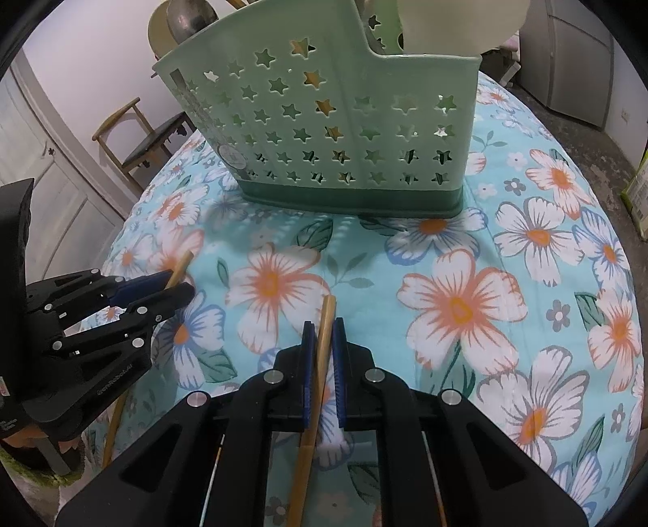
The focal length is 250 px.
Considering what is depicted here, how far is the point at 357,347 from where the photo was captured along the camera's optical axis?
96 mm

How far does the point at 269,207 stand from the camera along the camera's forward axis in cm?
18.7

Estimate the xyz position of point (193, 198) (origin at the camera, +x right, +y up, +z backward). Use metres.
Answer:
(-0.122, 0.066, -0.210)

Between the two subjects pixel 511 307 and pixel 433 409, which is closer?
pixel 433 409

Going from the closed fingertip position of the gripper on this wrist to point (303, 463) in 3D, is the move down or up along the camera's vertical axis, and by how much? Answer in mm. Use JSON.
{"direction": "down", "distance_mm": 52}

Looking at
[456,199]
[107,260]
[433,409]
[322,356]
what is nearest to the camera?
[433,409]

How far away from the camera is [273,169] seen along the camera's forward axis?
0.155 metres

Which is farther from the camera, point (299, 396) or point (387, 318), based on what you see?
point (387, 318)

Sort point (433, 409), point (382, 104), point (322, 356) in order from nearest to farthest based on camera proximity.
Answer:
point (433, 409) < point (382, 104) < point (322, 356)

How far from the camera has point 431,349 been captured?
4.02 inches

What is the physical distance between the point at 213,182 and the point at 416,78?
20.4cm

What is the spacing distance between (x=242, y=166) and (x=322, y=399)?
0.160 meters

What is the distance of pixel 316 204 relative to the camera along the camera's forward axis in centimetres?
16.8

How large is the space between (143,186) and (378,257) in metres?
1.657

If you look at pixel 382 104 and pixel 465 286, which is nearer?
pixel 382 104

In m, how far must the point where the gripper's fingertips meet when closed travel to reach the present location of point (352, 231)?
0.066

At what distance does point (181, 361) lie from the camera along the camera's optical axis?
0.133 meters

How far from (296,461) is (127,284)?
152 millimetres

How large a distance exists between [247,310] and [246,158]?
10.2 cm

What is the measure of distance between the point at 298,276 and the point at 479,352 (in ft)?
0.343

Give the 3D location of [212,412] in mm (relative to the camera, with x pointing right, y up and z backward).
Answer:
(-34, -45, -63)

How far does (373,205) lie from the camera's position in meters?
0.151

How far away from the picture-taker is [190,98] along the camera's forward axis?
0.363 feet

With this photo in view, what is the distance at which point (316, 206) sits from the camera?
169 mm

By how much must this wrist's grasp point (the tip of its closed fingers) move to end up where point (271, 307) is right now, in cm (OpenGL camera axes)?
(-2.9, 1.4, -0.8)

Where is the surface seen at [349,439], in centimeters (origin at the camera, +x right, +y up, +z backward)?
(1.3, -7.6, -9.1)

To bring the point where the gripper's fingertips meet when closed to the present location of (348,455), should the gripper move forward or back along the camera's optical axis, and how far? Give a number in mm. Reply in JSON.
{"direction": "back", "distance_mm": 42}
